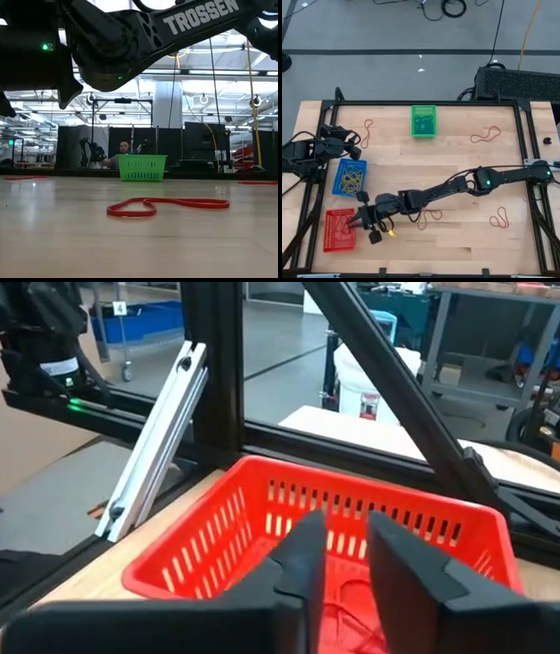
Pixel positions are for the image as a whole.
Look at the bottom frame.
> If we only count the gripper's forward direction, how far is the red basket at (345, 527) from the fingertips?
9.8 centimetres
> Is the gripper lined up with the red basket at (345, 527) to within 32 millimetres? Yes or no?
No
